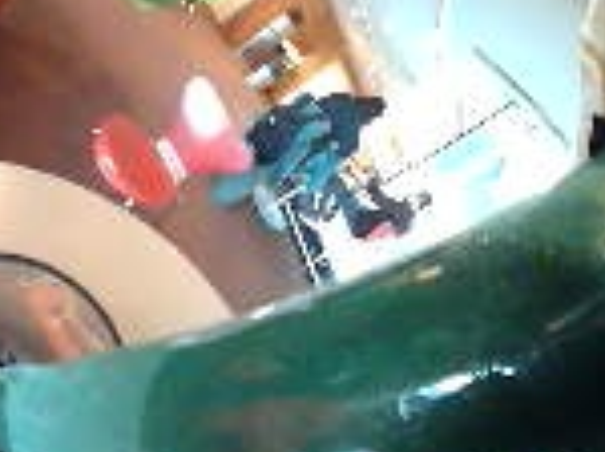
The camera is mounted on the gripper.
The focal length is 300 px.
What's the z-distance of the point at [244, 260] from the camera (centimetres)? The depth is 236.6 cm.
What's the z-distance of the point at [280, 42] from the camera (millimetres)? Roughly 6046 mm.
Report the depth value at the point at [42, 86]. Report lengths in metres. Its depth is about 1.205 m.
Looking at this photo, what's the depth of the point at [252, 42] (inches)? It's roughly 236.8 in from the lens.
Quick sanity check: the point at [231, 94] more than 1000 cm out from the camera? no
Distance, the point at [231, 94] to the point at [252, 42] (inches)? approx 102.4 in
